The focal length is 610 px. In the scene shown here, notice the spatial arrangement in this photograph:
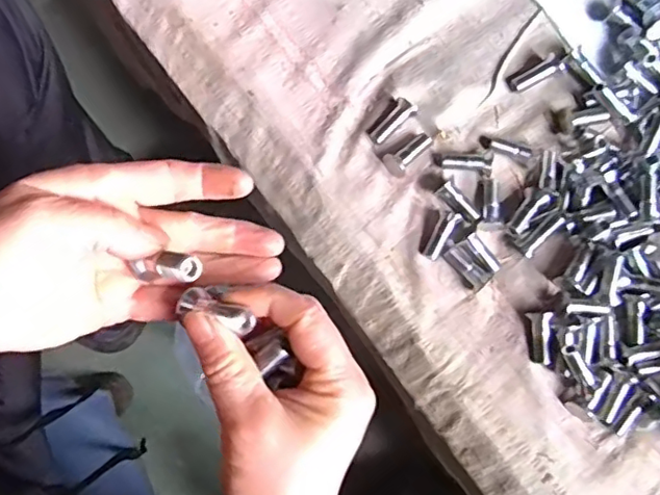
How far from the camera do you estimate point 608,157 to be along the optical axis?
441mm

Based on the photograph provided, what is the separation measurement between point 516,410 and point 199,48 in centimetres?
33.4

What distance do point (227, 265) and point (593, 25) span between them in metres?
0.35

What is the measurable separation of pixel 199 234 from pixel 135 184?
0.121 ft

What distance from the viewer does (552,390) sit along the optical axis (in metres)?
0.42

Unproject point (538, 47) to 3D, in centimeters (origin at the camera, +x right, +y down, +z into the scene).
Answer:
(15.6, -15.0, 45.6)

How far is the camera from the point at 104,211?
0.848 ft

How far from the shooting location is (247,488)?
0.25 meters

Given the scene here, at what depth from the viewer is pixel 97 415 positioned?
1.718ft

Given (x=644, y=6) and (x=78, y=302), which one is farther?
(x=644, y=6)

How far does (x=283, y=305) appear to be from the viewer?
0.26 meters

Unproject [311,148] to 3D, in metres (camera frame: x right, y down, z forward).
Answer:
(-0.013, -0.070, 0.427)

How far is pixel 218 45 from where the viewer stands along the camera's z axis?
433mm

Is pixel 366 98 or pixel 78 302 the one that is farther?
pixel 366 98

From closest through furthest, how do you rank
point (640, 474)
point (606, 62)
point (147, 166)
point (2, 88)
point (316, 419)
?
point (316, 419) < point (147, 166) < point (2, 88) < point (640, 474) < point (606, 62)

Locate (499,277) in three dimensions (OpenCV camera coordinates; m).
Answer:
(0.120, 0.021, 0.431)

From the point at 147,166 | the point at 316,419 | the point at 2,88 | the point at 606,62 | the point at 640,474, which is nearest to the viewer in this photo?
the point at 316,419

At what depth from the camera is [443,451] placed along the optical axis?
641 mm

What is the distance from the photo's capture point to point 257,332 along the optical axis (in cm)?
28.0

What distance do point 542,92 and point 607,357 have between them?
19.5cm

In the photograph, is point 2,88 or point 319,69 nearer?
point 2,88

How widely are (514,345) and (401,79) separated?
206 mm

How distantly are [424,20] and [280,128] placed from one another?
137mm
